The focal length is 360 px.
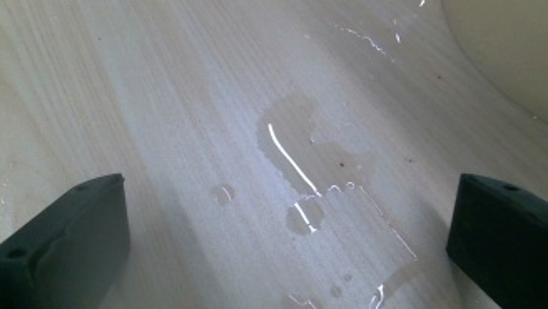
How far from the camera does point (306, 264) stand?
9.7 cm

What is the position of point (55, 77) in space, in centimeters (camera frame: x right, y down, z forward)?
(-7.8, -2.7, 12.6)

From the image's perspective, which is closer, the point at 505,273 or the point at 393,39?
the point at 505,273

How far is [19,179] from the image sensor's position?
0.106 meters

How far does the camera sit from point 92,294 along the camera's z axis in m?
0.068

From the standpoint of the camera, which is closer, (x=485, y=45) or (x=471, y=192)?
(x=471, y=192)

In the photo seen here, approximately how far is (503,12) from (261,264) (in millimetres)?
108

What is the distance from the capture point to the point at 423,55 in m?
0.137

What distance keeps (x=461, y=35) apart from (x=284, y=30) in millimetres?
65

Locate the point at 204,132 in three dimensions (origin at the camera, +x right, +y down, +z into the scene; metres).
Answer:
(-0.023, -0.007, 0.117)

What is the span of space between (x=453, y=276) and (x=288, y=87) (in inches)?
3.00

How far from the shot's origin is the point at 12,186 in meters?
0.105

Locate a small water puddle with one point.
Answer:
(311, 194)

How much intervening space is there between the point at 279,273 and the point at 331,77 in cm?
7.0

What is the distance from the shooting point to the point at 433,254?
3.94 inches

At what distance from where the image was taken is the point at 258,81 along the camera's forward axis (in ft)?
0.421

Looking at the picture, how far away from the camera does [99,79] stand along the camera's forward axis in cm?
12.7

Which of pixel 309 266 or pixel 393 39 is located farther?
pixel 393 39
